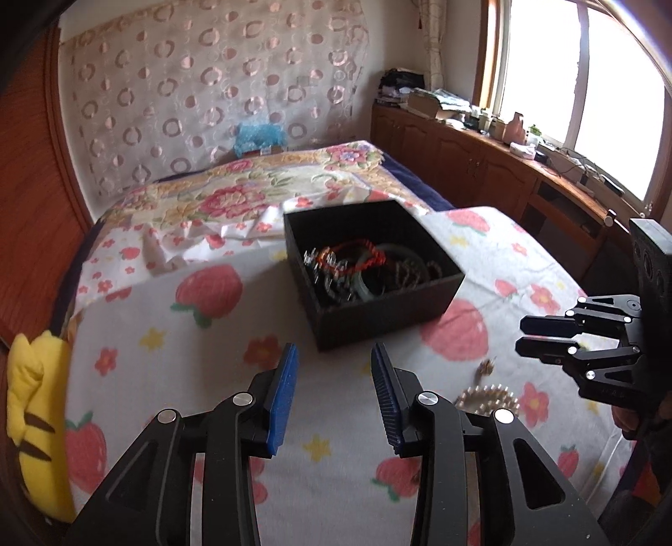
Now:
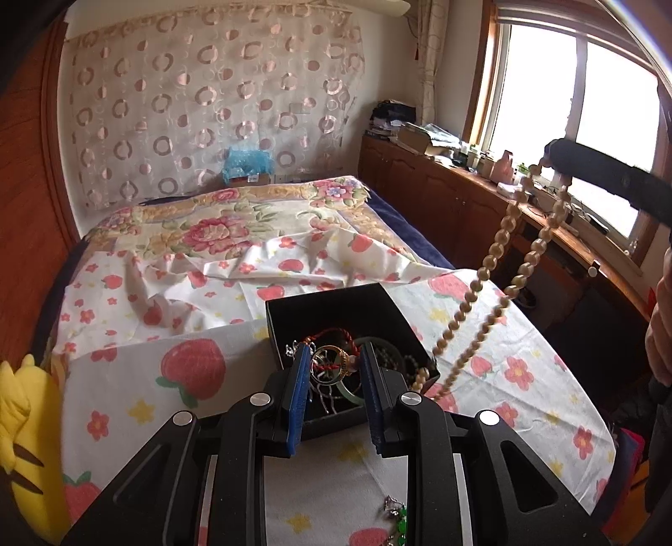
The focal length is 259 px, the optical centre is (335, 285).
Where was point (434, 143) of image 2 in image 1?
[443, 107]
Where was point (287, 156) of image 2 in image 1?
[298, 128]
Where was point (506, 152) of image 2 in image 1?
[517, 114]
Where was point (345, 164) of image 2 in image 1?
[357, 132]
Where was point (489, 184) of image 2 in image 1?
[501, 145]
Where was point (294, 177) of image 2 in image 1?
[307, 147]
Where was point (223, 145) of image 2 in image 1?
[233, 122]
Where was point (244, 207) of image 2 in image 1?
[258, 175]
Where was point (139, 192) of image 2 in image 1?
[152, 175]
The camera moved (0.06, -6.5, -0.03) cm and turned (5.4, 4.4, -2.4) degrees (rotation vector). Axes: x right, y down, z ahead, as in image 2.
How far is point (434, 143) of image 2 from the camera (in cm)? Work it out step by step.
Match in image 1: (443, 107)
Lens distortion: too large to triangulate
Depth: about 139.1 cm
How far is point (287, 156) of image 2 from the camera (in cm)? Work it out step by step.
Match in image 1: (298, 128)
Lens distortion: too large to triangulate
Depth: about 181.5 cm
